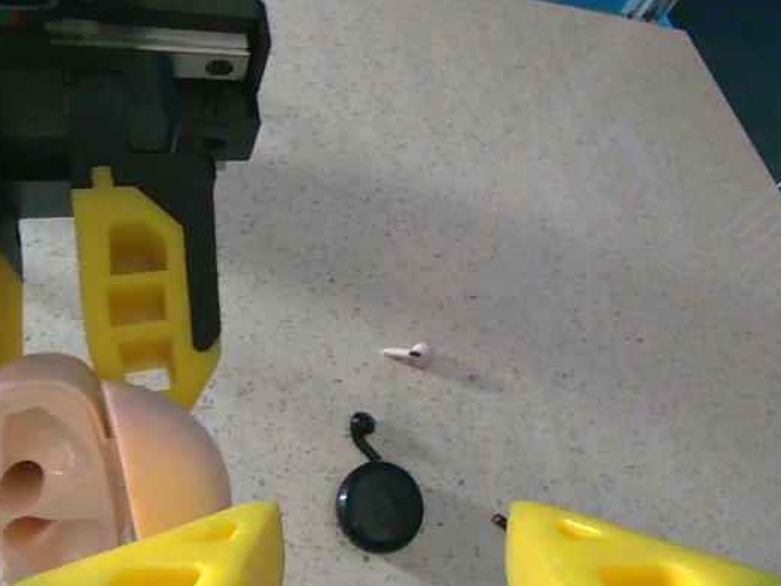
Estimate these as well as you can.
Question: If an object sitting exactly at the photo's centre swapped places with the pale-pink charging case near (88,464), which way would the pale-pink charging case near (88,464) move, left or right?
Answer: right

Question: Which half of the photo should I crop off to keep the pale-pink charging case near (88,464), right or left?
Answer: right

